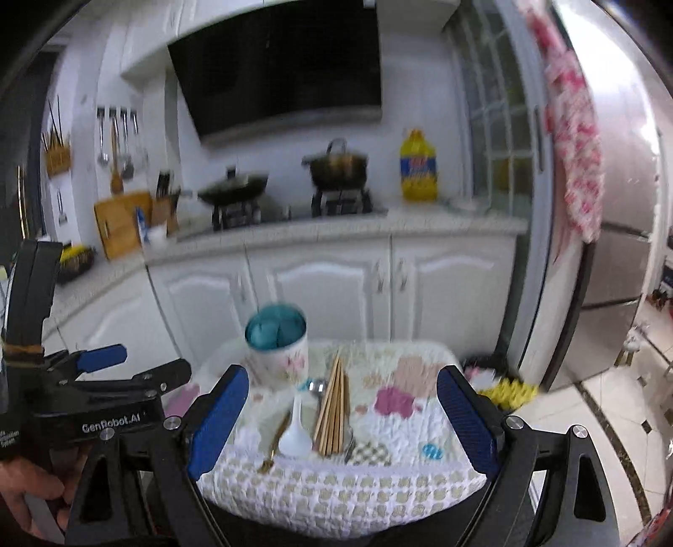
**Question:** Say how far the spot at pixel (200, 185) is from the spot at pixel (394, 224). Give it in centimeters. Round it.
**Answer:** 111 cm.

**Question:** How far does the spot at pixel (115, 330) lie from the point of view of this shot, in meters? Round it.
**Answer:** 0.62 m.

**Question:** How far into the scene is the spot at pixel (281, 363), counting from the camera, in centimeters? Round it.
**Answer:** 45 cm.

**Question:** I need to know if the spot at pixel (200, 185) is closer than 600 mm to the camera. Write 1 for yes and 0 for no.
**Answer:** 0

